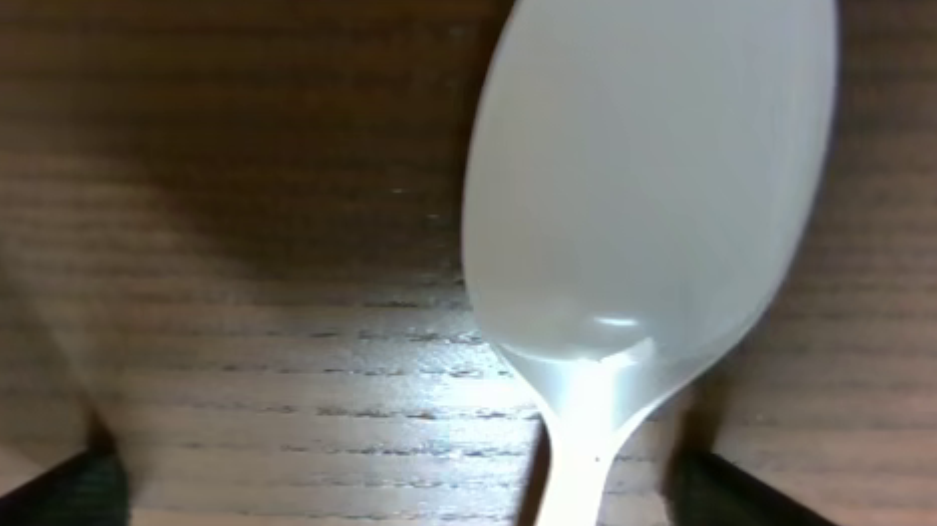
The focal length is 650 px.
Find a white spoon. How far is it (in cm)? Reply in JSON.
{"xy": [659, 91], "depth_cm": 6.5}
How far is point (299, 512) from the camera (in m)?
0.098
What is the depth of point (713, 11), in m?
0.062
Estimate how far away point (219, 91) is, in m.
0.066
